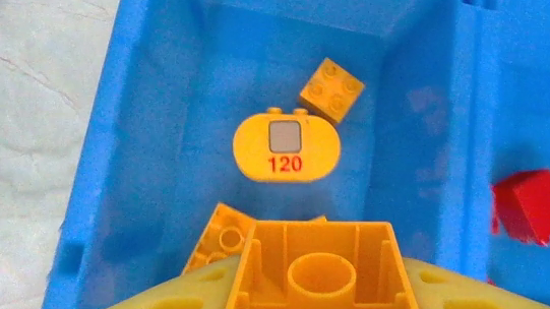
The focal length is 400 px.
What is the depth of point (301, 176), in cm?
23.1
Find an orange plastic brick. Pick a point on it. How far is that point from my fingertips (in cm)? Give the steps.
Where the fingertips would meet: at (322, 281), depth: about 9.3 cm
Orange plastic brick: at (321, 302), depth: about 7.6 cm
Ahead = object depth - fingertip depth = 7.6 - 9.3 = -1.7 cm
Right of the fingertips: about 0.0 cm
Down from the fingertips: about -0.2 cm
Total distance = sqrt(ahead^2 + right^2 + down^2) = sqrt((-1.7)^2 + 0.0^2 + (-0.2)^2) = 1.7 cm
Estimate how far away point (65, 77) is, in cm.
25.5
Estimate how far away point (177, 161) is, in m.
0.25
